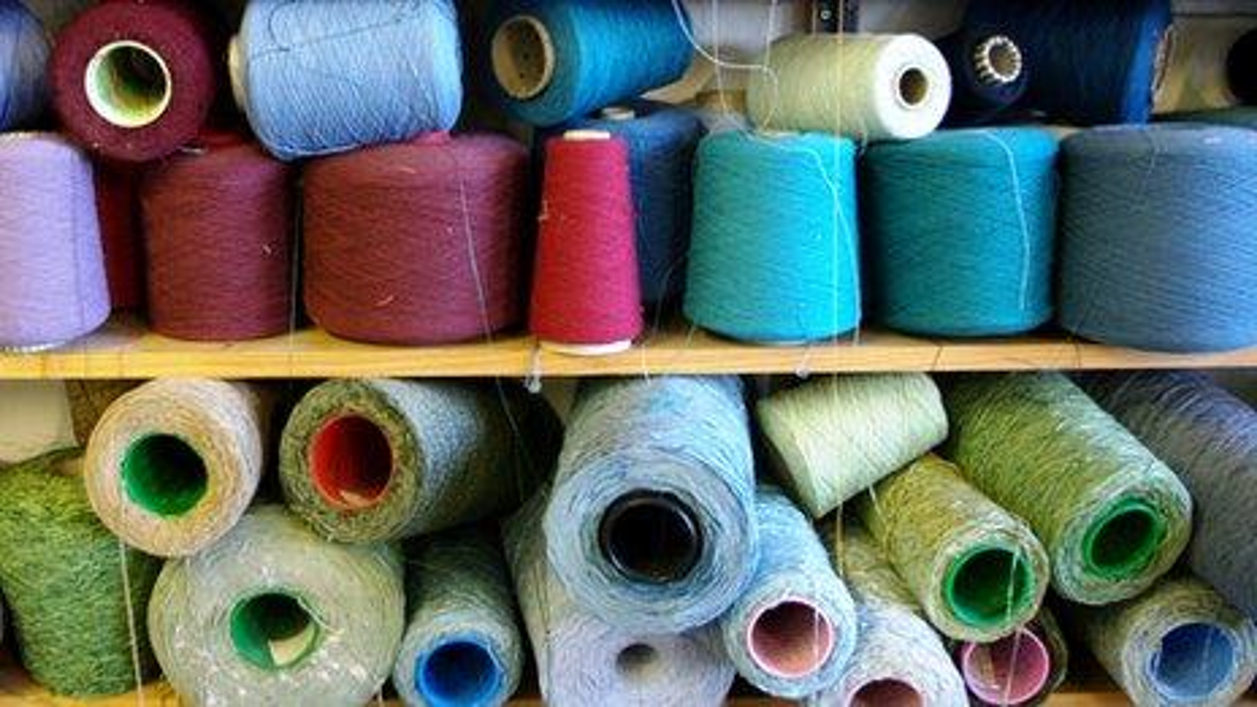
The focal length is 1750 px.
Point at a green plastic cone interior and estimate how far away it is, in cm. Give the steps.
Pixel: (1125, 540)
Endpoints: (1090, 570), (1155, 510)
Apparent span = √((1155 − 1090)² + (570 − 510)²) = 88 px
True span ≈ 6.1 cm
Distance = focal length × true span / apparent span = 1750 × 6.1 / 88 = 121.3 cm
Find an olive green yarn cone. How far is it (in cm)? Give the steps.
Pixel: (1071, 480)
Endpoints: (963, 377), (1166, 570)
Apparent span = √((1166 − 963)² + (570 − 377)²) = 280 px
True span ≈ 19.0 cm
Distance = focal length × true span / apparent span = 1750 × 19.0 / 280 = 118.8 cm
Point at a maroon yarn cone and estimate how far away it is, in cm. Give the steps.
Pixel: (418, 239)
Endpoints: (304, 285), (524, 201)
Apparent span = √((524 − 304)² + (285 − 201)²) = 235 px
True span ≈ 15.5 cm
Distance = focal length × true span / apparent span = 1750 × 15.5 / 235 = 115.4 cm
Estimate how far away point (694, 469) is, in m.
1.07
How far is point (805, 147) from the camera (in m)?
1.14
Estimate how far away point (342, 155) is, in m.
1.16
